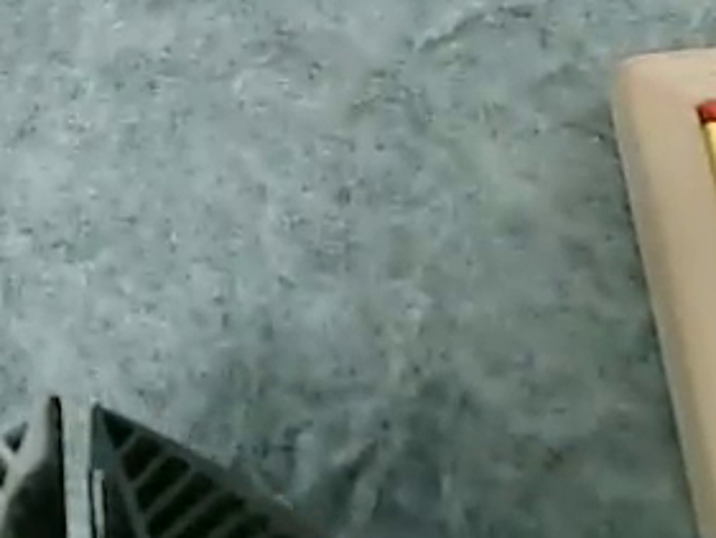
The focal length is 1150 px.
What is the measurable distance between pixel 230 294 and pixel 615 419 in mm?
59

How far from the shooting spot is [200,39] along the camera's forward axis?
0.190m

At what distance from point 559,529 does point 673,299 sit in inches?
1.44

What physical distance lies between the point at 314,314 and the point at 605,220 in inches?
1.84

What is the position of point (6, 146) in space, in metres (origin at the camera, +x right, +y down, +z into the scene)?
(-0.057, -0.020, 0.181)

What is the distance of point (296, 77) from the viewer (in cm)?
19.0

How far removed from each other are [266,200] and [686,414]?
0.224ft

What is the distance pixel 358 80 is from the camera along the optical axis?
0.190 metres

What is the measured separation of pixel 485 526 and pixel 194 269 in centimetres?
5.7

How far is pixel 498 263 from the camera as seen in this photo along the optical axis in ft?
0.593

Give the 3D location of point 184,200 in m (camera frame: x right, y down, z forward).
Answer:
(-0.027, -0.011, 0.181)

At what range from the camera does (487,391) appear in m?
0.174

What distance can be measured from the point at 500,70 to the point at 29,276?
0.083 metres

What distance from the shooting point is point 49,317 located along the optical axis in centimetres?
17.3

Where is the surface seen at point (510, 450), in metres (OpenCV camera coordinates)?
(0.022, 0.026, 0.172)

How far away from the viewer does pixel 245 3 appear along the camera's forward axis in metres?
0.194

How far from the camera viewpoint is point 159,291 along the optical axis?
0.176m

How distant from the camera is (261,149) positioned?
0.606 feet
